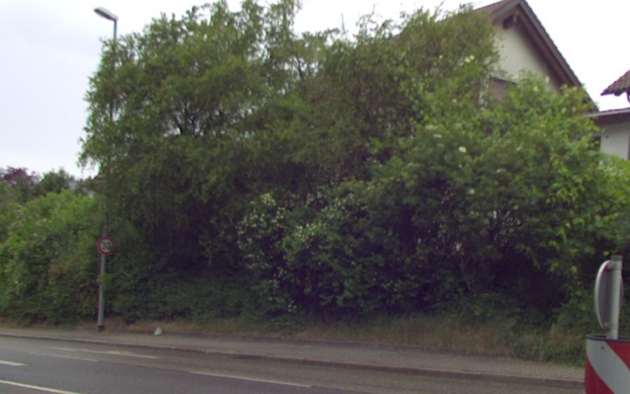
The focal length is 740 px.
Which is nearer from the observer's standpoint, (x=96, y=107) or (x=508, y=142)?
(x=508, y=142)

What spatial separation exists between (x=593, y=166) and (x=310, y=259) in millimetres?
6897

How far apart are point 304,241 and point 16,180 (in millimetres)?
46322

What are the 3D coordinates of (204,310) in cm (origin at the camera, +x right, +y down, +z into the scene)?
(-324, 324, 2161)

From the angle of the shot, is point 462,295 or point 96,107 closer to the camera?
point 462,295

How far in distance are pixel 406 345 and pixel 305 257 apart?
11.2 feet

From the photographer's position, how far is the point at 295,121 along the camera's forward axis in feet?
59.3

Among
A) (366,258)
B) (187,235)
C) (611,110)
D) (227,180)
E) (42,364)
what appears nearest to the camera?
(42,364)

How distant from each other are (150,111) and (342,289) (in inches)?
287

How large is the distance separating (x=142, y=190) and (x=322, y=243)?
587 cm

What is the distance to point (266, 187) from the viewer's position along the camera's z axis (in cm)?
1931

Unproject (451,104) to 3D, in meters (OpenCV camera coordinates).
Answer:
(3.12, -2.03, 17.22)

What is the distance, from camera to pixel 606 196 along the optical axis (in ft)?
49.4

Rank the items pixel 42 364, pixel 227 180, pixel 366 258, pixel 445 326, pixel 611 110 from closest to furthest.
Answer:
1. pixel 42 364
2. pixel 445 326
3. pixel 366 258
4. pixel 227 180
5. pixel 611 110

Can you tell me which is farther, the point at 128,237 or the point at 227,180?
the point at 128,237

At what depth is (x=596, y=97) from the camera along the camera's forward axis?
695 inches

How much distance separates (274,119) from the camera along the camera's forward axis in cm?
1915

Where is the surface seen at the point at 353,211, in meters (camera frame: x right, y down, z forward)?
(0.88, 0.33, 17.39)

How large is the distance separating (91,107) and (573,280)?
15415 mm

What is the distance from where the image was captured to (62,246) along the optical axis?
27628 millimetres

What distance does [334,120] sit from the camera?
17.8 m

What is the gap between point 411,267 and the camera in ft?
54.9

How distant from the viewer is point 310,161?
59.6ft
